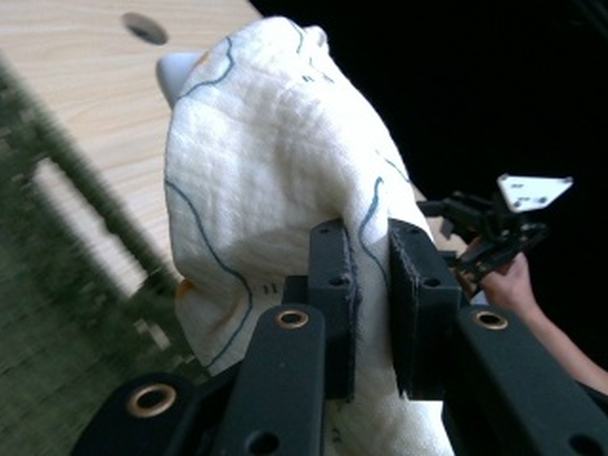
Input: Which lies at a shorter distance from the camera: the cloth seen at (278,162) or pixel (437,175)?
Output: The cloth seen at (278,162)
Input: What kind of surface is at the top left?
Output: A light wood-grain tabletop
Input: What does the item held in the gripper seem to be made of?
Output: It seems to be made of soft, crinkled woven fabric.
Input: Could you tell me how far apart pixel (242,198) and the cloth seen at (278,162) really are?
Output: ~0.6 inches
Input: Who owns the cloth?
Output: The photo can't tell who owns the cloth.
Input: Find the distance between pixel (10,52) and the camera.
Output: ~13.8 inches
